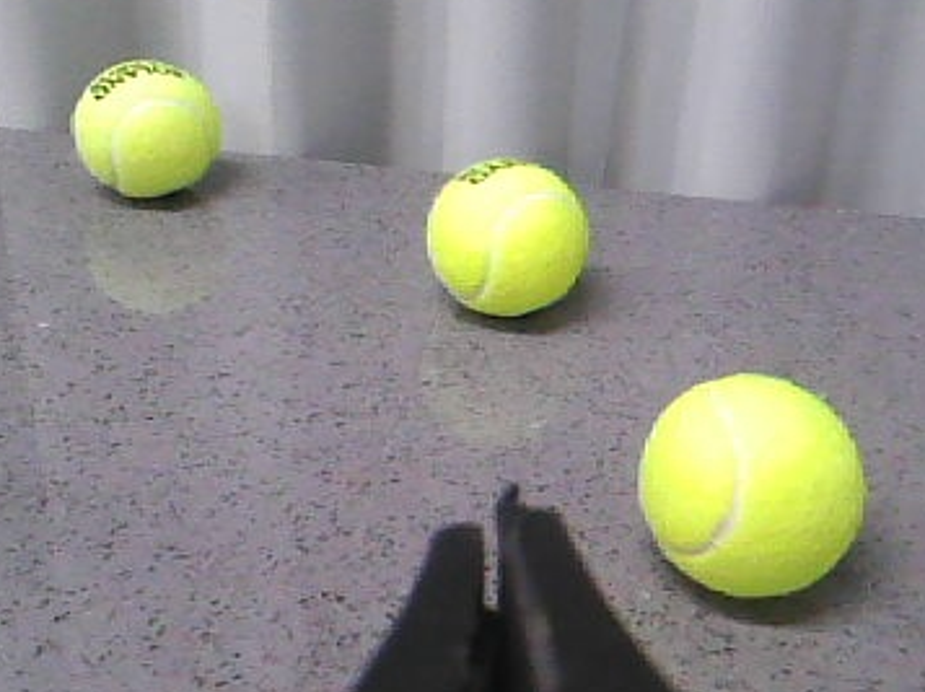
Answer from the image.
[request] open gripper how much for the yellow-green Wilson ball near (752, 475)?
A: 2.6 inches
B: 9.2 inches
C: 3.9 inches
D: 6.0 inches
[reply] A
